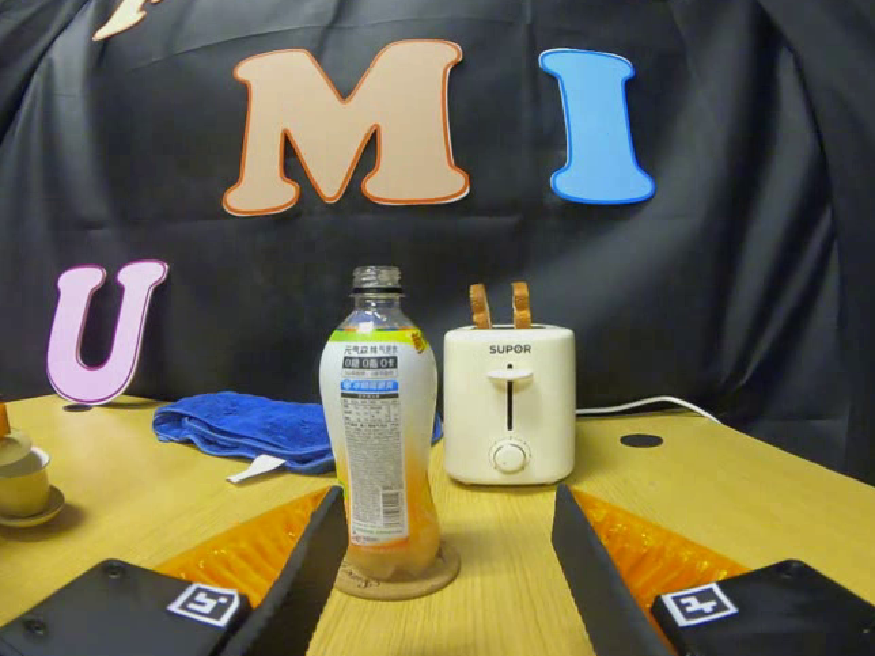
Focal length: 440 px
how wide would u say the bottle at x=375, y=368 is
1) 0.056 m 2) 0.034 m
1
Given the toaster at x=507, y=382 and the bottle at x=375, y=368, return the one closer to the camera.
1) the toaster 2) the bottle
2
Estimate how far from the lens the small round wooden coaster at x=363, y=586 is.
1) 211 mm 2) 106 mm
1
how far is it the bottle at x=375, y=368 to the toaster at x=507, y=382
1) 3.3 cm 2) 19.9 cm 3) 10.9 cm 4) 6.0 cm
2
